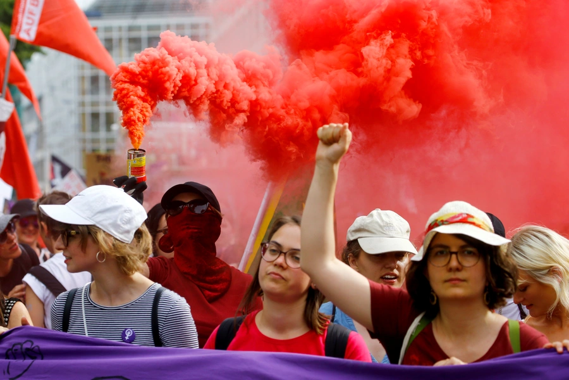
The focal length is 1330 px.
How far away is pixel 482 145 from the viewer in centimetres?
1233

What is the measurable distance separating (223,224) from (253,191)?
1.25m

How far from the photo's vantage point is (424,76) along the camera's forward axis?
11.8 meters

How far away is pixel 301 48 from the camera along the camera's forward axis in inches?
478

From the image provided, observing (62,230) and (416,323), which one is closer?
(416,323)

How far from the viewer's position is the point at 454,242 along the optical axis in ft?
15.7

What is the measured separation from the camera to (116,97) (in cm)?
1009

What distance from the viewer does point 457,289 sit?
4.73 m

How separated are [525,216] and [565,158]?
0.83 metres

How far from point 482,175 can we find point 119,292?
702cm

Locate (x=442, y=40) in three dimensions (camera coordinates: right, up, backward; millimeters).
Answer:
(1358, 1288, -11453)

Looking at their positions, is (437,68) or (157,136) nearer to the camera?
(437,68)

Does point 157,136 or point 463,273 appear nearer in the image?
point 463,273

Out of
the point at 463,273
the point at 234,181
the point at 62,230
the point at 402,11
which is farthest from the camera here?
the point at 234,181

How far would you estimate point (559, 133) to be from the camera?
40.1ft

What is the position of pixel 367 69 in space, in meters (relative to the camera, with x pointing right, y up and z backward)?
(0.70, 1.02, -11.30)

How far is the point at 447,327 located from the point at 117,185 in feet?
14.0

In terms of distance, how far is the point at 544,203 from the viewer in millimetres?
12500

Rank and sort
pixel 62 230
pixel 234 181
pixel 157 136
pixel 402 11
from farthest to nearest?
pixel 157 136 → pixel 234 181 → pixel 402 11 → pixel 62 230

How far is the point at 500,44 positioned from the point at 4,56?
32.6 feet

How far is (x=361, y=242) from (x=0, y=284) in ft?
12.8

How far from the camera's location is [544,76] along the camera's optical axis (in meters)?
12.1

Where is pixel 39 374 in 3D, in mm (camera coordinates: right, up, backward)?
(-1011, -761, -5488)
